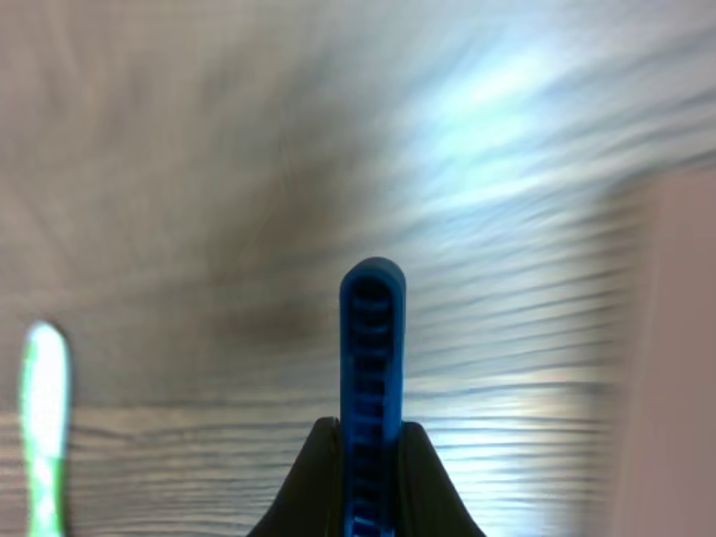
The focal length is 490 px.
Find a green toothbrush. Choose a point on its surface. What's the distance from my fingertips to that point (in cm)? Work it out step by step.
Where the fingertips would meet: pixel (371, 441), depth ≈ 9.5 cm
Green toothbrush: pixel (44, 396), depth ≈ 19.8 cm
Ahead = object depth - fingertip depth = 19.8 - 9.5 = 10.3 cm
Right of the fingertips ≈ -13.7 cm
Down from the fingertips ≈ 1.8 cm
Distance = √(ahead² + right² + down²) = √(10.3² + (-13.7)² + 1.8²) = 17.2 cm
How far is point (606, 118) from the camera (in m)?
0.18
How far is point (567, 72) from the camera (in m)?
0.18
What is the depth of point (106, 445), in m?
0.20
